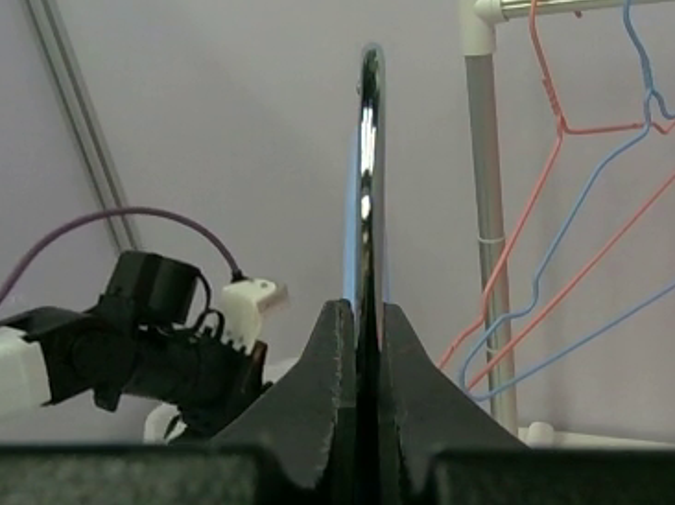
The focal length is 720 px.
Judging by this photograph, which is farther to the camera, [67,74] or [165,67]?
[67,74]

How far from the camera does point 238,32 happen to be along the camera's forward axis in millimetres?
835

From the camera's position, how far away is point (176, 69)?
2.961 ft

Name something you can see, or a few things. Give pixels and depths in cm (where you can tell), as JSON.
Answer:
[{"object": "rack", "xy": [480, 144], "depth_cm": 52.8}, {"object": "red wire hanger", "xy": [550, 93]}, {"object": "metal hook", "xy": [369, 181]}]

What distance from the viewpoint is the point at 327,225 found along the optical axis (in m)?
0.90

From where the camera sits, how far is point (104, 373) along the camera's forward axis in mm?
565

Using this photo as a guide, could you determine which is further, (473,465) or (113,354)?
(113,354)

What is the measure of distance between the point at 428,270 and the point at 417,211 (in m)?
0.08

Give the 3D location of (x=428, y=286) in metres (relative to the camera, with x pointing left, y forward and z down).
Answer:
(-0.111, 0.873, 0.041)

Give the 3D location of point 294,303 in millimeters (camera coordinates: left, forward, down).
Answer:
(58, 992, 68)

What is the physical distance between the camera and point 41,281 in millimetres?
978

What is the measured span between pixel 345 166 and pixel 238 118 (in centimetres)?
15.1

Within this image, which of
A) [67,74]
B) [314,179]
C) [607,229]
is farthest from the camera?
[67,74]

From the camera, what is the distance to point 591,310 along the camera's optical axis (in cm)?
78.6

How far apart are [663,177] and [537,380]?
29.9 centimetres

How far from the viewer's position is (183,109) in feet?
3.04

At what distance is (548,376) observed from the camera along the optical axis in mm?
853

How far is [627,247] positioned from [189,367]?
45.2 cm
